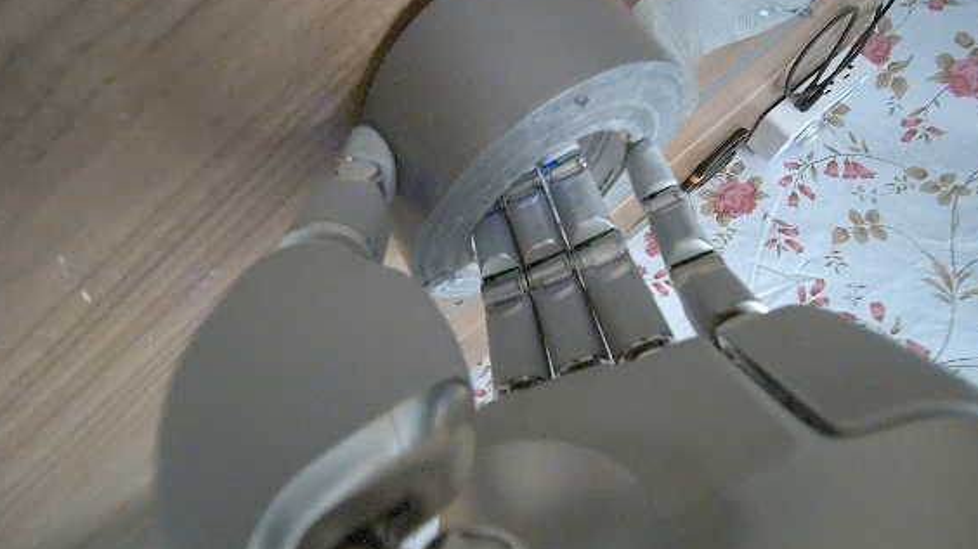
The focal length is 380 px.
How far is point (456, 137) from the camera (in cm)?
11.1
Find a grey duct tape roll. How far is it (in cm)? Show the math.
Pixel: (526, 66)
Edges: (399, 187), (628, 12)
Span in pixels = √((628 − 399)² + (187 − 12)²) = 288 px
Actual span ≈ 9.0 cm
Depth = focal length × actual span / span in pixels = 380 × 9.0 / 288 = 11.9 cm
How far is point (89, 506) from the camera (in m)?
0.225
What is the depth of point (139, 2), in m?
0.085
